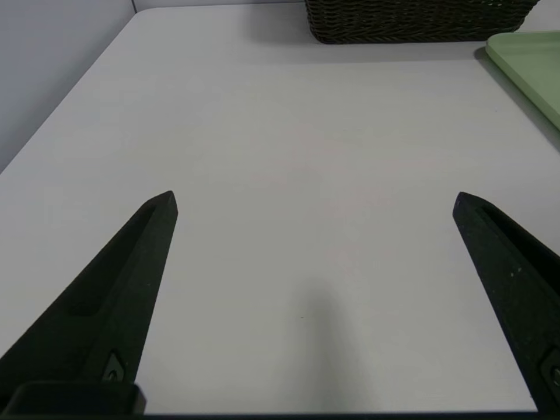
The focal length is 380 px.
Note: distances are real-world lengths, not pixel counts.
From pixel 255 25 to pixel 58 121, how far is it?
278mm

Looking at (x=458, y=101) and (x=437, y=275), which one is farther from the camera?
(x=458, y=101)

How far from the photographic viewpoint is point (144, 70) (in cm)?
41.3

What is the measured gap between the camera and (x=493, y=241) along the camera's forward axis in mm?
99

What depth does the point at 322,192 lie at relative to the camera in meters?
0.258

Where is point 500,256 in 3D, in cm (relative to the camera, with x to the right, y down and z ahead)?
(5.7, 1.2, 9.6)

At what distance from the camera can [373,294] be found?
0.200 meters

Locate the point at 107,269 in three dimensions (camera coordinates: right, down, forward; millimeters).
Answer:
(-39, 13, 85)

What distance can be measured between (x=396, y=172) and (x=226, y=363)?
0.174 m

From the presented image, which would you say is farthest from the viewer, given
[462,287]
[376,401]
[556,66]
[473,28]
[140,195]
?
[473,28]

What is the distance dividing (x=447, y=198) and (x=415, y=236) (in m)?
0.043

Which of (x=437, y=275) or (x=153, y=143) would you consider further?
(x=153, y=143)

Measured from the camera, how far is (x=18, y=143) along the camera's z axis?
0.338m

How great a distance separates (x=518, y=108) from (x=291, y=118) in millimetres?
198

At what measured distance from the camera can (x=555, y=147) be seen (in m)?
0.281

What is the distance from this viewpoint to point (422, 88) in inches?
13.96

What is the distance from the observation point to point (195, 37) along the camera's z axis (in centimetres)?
47.3

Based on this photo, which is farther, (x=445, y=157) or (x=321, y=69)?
(x=321, y=69)

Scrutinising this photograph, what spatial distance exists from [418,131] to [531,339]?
0.810ft

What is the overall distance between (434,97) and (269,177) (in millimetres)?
183

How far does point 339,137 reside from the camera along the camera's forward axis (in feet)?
0.997

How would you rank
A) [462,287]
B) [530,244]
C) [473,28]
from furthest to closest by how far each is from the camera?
1. [473,28]
2. [462,287]
3. [530,244]

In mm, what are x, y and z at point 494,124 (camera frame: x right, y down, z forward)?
(178, -71, 306)
